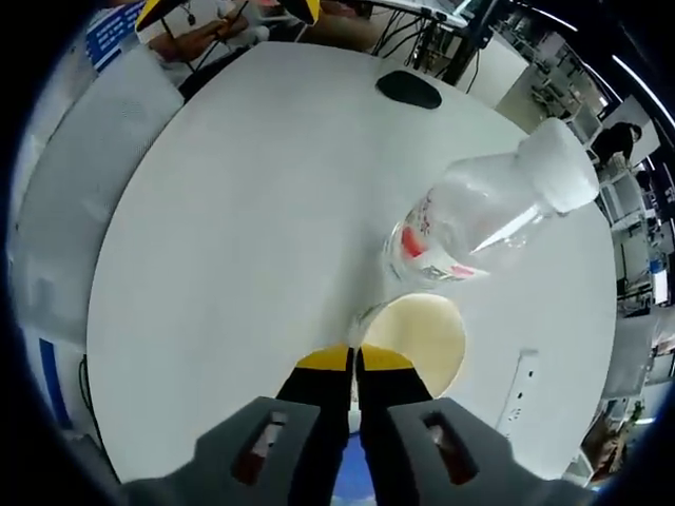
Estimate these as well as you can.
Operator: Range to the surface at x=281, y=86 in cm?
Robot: Roughly 25.3 cm from the viewpoint.
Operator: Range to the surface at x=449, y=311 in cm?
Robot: Roughly 10.9 cm from the viewpoint.
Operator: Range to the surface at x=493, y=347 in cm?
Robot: Roughly 19.3 cm from the viewpoint.
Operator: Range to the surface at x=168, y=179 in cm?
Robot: Roughly 19.2 cm from the viewpoint.
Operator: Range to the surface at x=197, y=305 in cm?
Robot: Roughly 16.5 cm from the viewpoint.
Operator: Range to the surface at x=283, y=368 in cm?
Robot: Roughly 16.3 cm from the viewpoint.
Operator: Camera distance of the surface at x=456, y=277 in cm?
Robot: 11.0 cm, roughly.
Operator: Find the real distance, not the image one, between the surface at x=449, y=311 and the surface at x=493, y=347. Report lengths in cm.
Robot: They're about 15.6 cm apart.
